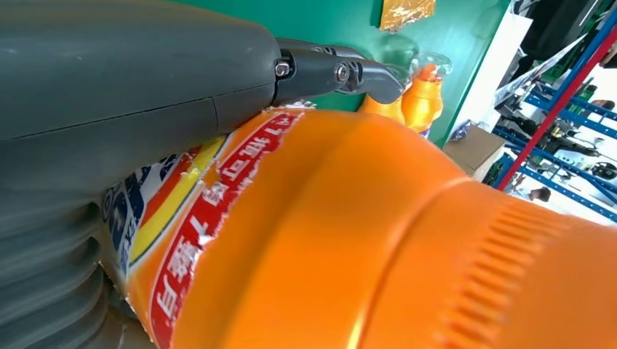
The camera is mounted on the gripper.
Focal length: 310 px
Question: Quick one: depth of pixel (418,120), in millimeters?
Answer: 488 millimeters, roughly.

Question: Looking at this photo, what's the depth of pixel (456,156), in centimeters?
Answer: 83.9 centimeters or so.

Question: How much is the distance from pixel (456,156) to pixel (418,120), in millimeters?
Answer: Around 418 millimeters, point to point.

